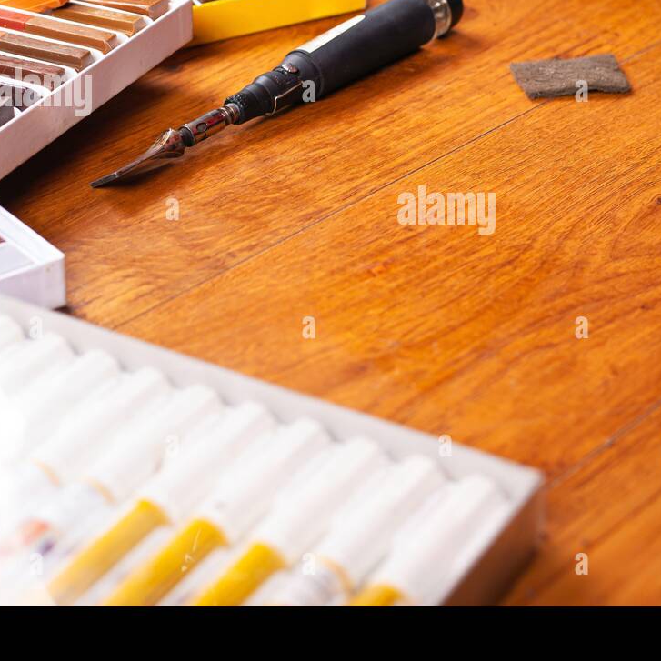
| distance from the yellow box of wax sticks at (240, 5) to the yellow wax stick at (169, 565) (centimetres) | 32 |
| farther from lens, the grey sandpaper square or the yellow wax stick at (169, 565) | grey sandpaper square |
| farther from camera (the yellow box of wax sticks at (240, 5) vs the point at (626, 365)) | yellow box of wax sticks at (240, 5) |
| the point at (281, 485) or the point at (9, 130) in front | point at (281, 485) |
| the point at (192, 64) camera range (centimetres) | 75 |
